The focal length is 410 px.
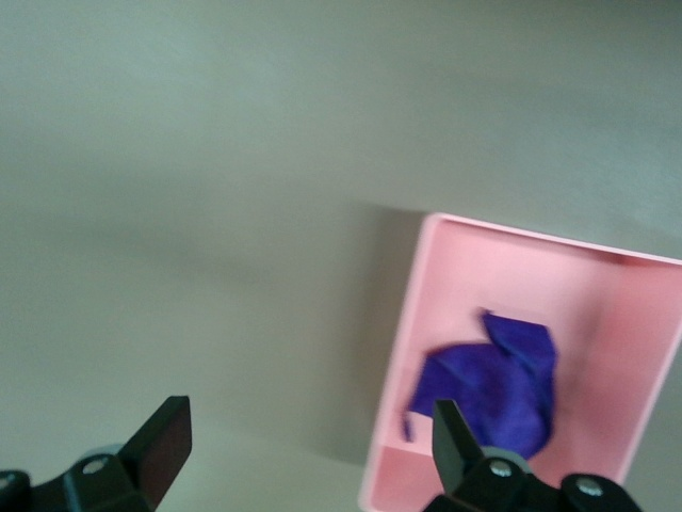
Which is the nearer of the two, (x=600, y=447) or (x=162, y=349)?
(x=600, y=447)

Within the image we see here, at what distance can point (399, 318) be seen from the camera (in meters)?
0.494

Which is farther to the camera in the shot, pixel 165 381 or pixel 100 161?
pixel 165 381

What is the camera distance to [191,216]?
486mm

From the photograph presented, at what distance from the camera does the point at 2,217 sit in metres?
0.506

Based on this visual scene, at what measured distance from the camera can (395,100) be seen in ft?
1.448

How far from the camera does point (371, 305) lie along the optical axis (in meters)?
0.493

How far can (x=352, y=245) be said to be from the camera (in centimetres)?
47.9

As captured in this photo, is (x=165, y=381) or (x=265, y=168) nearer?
(x=265, y=168)

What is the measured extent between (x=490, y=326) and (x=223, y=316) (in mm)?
320

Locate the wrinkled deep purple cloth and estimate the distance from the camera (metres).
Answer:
(496,389), 0.463 metres

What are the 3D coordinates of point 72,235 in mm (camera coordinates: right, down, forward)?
(-334, -28, 504)

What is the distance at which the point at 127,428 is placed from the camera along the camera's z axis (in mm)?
560

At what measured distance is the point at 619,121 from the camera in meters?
0.428

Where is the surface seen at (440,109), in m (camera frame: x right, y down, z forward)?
(0.104, -0.159, 0.440)

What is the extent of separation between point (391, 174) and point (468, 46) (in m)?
0.152

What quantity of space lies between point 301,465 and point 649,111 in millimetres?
584

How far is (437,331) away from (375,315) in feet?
0.248
